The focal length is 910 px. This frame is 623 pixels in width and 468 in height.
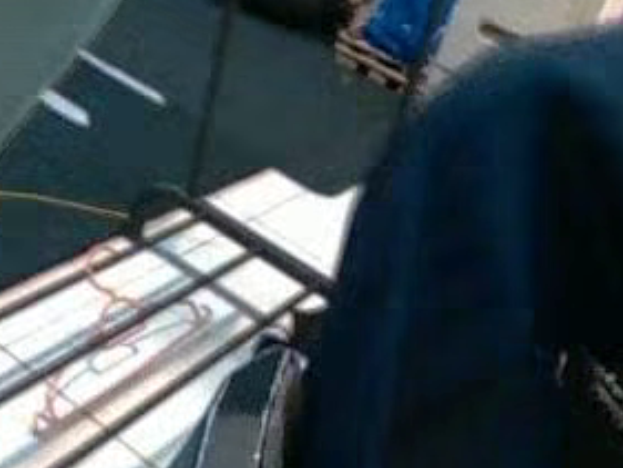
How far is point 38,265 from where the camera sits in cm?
126.0

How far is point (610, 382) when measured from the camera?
9.0 centimetres

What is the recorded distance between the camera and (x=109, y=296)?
125.7 cm

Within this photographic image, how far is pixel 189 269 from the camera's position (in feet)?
4.43

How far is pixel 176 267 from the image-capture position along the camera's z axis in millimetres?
1349

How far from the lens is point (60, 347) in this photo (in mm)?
1163

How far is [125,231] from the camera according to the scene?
135.9 centimetres

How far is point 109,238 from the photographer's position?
52.97 inches

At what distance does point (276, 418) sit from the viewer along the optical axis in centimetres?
9.0
